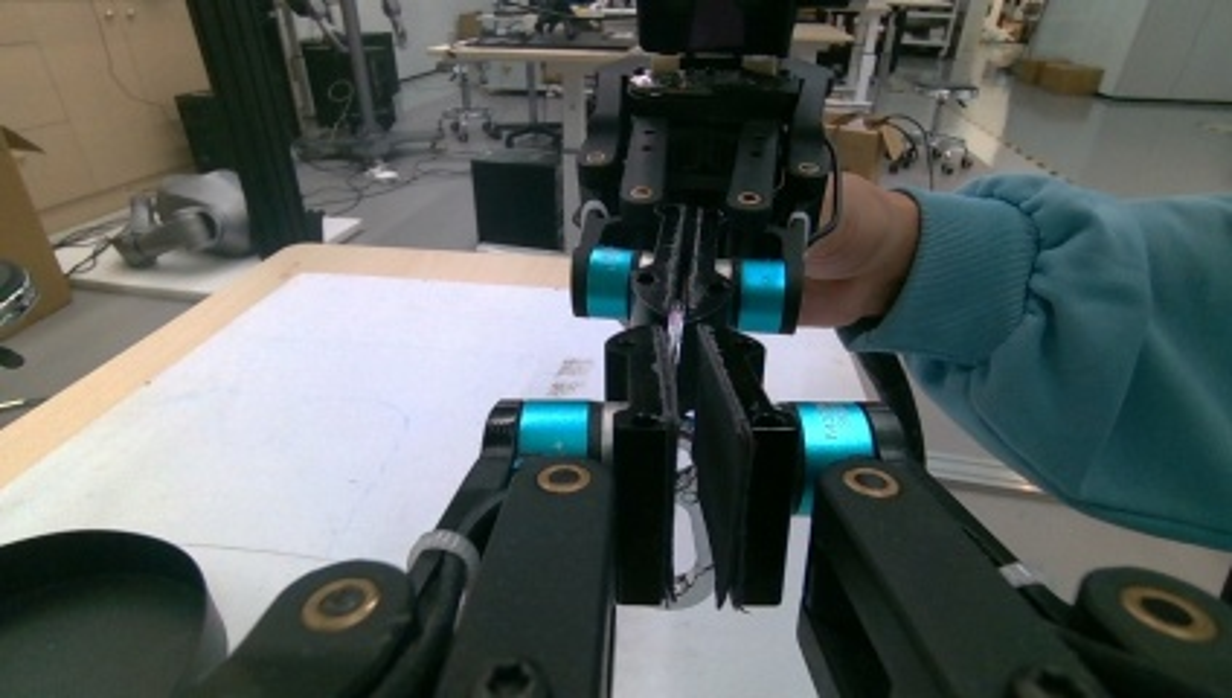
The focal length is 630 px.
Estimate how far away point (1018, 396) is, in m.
0.267
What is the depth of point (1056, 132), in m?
3.687
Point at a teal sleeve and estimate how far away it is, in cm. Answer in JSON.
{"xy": [1053, 327], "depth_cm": 25.4}
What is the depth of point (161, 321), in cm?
182.5
